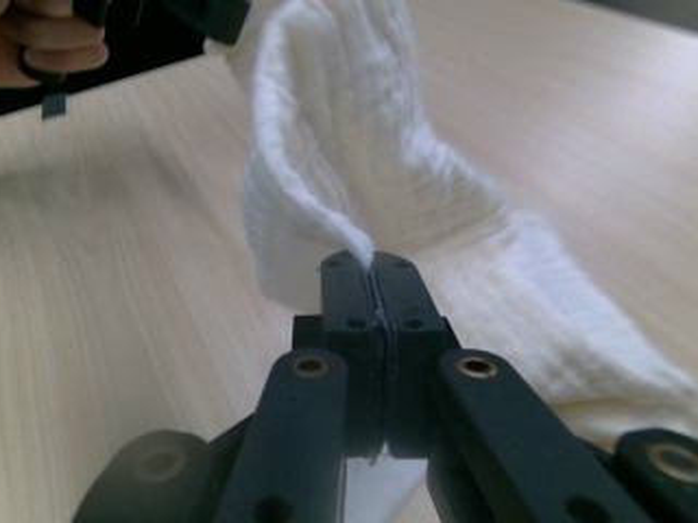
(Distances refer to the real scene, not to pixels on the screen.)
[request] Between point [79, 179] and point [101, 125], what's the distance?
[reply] 82mm
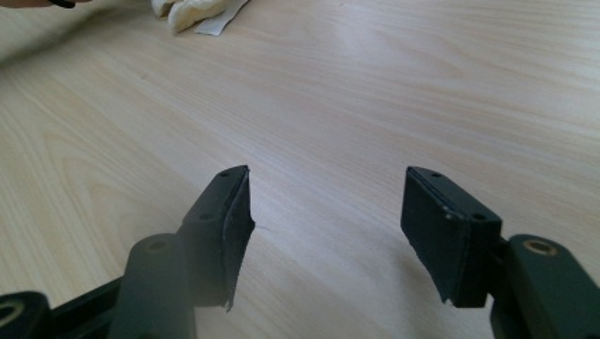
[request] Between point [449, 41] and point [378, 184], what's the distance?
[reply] 107mm
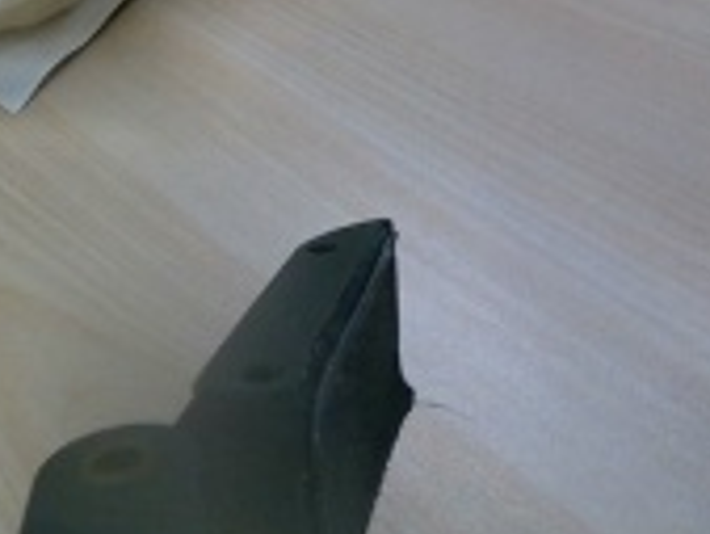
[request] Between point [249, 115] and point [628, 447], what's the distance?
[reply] 107mm
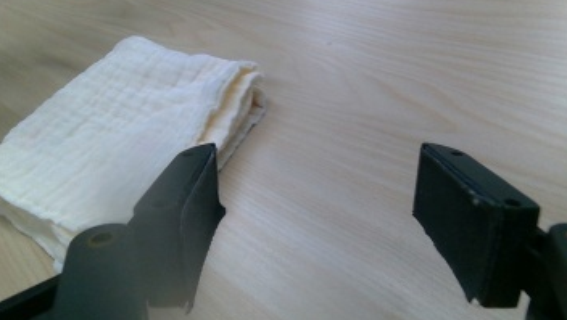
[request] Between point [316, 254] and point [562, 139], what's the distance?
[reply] 139mm
